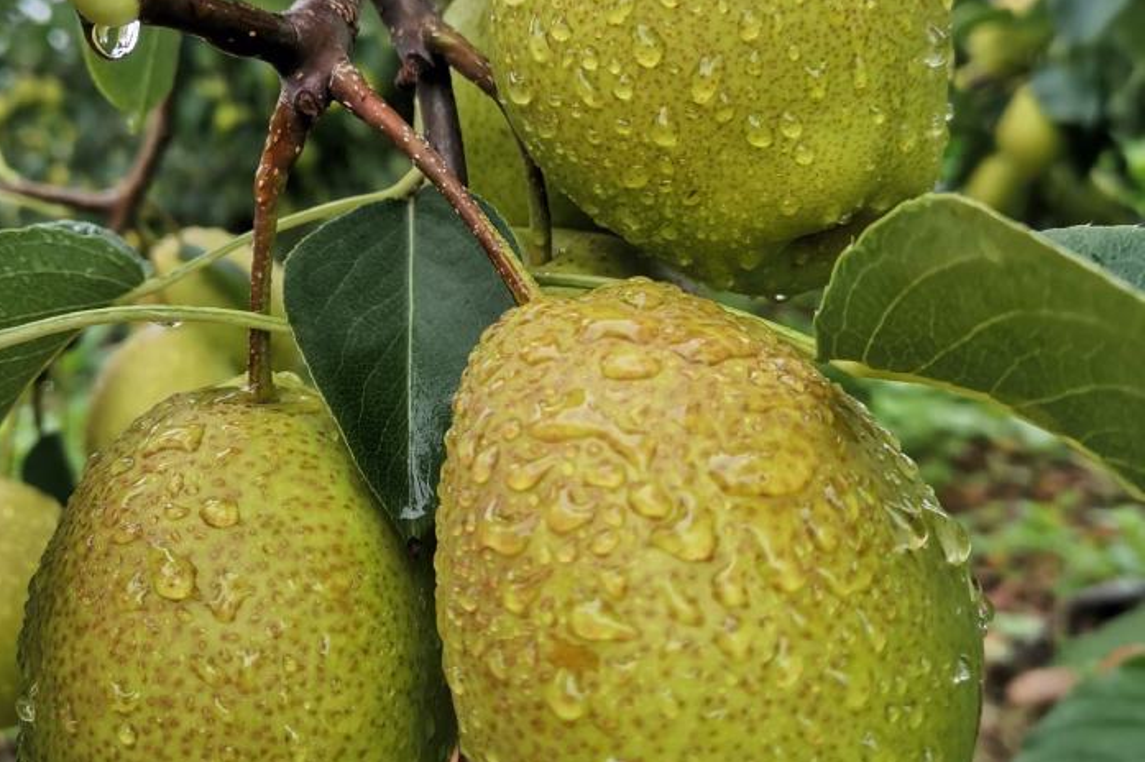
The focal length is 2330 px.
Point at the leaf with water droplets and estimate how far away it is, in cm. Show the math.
Location: (393, 335)
Edge pixels: (390, 206), (404, 531)
Span in the image = sqrt((404 - 390)^2 + (531 - 206)^2) = 325 px
Real span ≈ 4.7 cm
Depth = focal length * real span / span in the image = 2330 * 4.7 / 325 = 33.7 cm
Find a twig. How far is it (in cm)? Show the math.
Location: (268, 204)
Edge pixels: (253, 393), (293, 84)
Span in the image = sqrt((293 - 253)^2 + (393 - 84)^2) = 312 px
Real span ≈ 4.4 cm
Depth = focal length * real span / span in the image = 2330 * 4.4 / 312 = 32.9 cm
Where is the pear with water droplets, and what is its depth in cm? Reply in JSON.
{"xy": [700, 642], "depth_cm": 28.0}
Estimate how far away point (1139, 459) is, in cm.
27.6
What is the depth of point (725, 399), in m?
0.294
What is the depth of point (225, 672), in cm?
30.6
